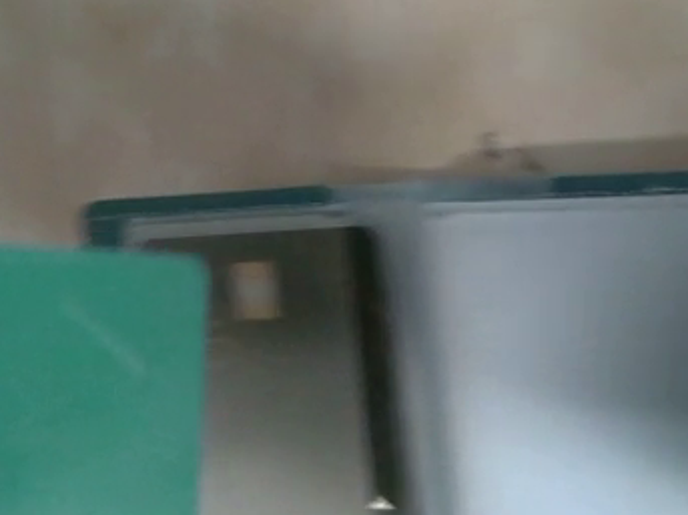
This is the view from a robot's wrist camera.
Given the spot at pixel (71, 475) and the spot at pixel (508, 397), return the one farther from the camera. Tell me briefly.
The spot at pixel (508, 397).
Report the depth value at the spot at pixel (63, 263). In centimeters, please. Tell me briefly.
Around 11.2 cm.
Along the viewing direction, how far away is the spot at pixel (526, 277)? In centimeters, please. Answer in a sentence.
I'd say 12.9 cm.
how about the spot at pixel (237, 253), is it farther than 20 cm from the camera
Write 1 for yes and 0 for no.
0
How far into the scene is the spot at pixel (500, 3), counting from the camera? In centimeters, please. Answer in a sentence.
The camera is 12.4 cm from the spot at pixel (500, 3).
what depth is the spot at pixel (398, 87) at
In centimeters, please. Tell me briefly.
Around 13.9 cm.
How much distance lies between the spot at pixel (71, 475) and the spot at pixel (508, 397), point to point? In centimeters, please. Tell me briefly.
About 7.2 cm apart.
